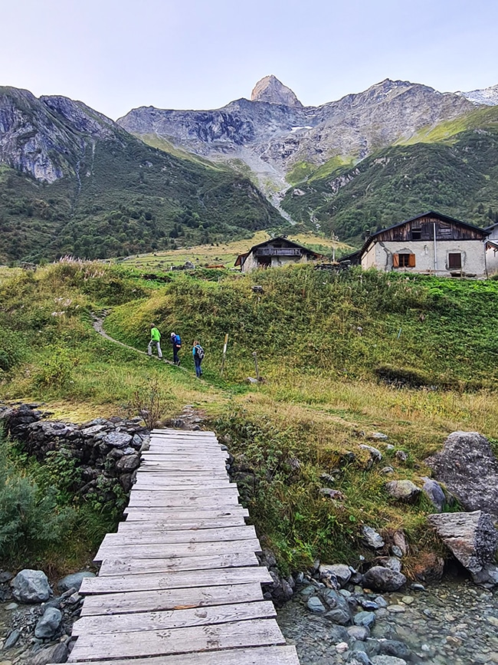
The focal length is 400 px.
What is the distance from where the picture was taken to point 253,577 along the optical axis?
14.0 feet

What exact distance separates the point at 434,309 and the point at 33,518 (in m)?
24.5

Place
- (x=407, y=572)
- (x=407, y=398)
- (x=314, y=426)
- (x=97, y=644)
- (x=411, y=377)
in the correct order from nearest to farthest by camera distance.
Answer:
(x=97, y=644) → (x=407, y=572) → (x=314, y=426) → (x=407, y=398) → (x=411, y=377)

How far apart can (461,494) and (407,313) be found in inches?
695

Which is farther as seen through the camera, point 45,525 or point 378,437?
point 378,437

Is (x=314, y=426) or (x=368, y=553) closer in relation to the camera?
(x=368, y=553)

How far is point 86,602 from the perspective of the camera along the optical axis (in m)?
3.77

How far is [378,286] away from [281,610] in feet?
81.1

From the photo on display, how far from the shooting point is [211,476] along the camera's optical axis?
256 inches

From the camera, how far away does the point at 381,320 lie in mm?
23750

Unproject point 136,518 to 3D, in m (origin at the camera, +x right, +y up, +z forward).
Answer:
(-1.45, -2.40, 5.20)

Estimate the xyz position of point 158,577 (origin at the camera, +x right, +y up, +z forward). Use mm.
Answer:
(-932, -2532, 4180)

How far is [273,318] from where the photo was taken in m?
22.8

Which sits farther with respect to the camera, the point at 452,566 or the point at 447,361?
the point at 447,361

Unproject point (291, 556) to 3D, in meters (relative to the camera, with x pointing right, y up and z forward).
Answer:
(0.66, -3.47, 6.27)

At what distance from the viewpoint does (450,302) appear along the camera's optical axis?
83.6ft

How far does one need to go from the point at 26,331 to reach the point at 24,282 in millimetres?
7643

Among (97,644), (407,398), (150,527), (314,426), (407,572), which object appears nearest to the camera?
(97,644)

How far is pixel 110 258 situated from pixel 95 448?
6911 centimetres

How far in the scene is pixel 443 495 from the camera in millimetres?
8148

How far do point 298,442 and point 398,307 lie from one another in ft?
61.3

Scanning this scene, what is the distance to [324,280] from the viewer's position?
2823 centimetres

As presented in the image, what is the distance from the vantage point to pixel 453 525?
705cm
